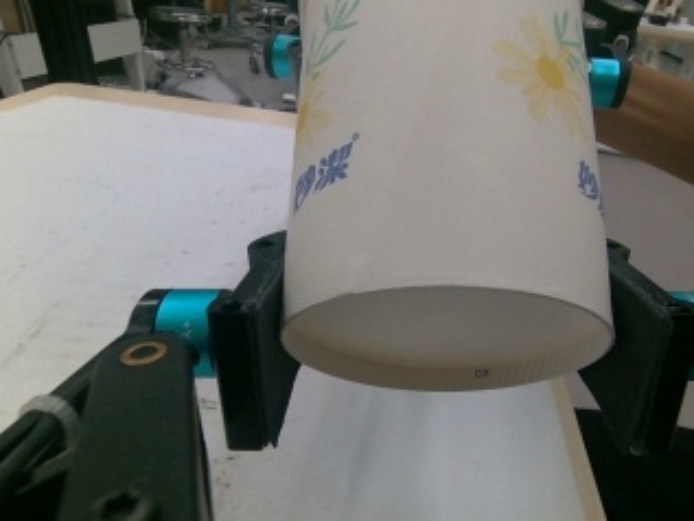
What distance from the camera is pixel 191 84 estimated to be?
6.543 feet

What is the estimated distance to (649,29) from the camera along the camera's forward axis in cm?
212.7

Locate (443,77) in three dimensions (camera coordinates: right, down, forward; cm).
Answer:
(1.4, -2.6, 6.6)

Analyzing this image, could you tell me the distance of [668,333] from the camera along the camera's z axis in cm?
6.5

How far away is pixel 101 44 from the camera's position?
2176 mm

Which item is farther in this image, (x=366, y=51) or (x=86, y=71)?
(x=86, y=71)

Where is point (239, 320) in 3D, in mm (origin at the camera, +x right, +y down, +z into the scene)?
(-15, 9, 70)

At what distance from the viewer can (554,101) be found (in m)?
0.07

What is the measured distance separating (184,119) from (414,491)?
1.569 ft

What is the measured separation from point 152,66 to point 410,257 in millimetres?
2996

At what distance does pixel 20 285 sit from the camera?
280 mm

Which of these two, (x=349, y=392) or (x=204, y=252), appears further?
(x=204, y=252)

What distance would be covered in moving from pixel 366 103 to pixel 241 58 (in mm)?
3721

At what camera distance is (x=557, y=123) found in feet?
0.23

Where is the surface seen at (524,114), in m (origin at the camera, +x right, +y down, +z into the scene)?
(0.026, -0.021, 0.066)

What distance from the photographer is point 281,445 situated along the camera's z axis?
0.20 metres

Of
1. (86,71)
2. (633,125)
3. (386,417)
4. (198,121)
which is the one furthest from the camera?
(86,71)

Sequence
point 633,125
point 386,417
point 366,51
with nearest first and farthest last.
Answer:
point 366,51 < point 386,417 < point 633,125

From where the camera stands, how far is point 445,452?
0.20 meters

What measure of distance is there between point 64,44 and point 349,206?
55.26 inches

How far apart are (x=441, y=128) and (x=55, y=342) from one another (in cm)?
24.6

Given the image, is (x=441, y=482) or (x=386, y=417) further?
(x=386, y=417)

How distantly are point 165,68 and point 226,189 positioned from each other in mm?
2608
